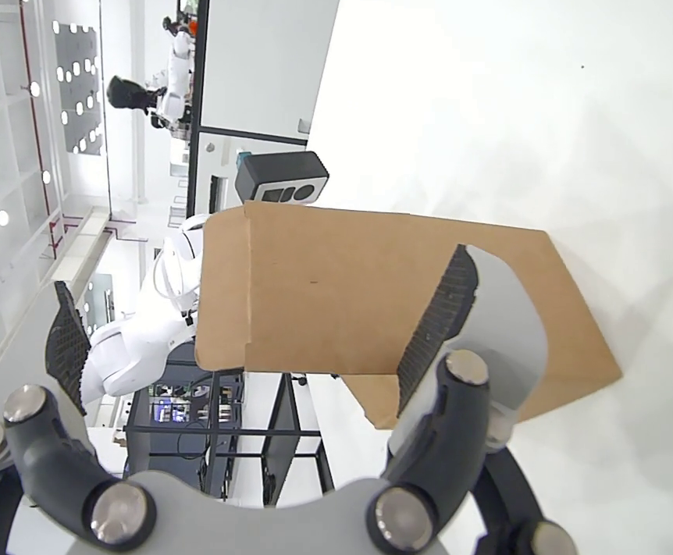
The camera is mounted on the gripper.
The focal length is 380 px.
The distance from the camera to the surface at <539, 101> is 0.220 m.
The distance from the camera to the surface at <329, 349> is 0.137 m.
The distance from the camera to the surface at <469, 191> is 0.272 m.
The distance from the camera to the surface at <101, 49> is 4.577 m.
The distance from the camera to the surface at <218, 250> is 0.150 m.
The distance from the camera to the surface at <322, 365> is 0.134 m.
